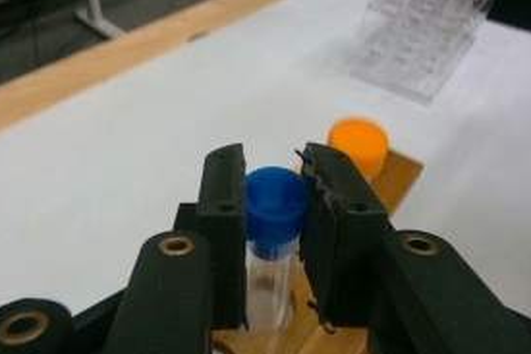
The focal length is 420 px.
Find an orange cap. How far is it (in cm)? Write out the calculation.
Pixel: (358, 146)
Opposite edges: (339, 122), (384, 161)
Apparent span = sqrt((384 - 339)^2 + (161 - 122)^2) = 60 px
Real span: about 2.1 cm
Depth = focal length * real span / apparent span = 420 * 2.1 / 60 = 14.7 cm
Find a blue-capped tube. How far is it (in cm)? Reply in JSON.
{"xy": [273, 225], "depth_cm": 9.1}
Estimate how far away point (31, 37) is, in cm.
174.0
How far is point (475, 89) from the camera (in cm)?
39.6
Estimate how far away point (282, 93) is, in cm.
38.5
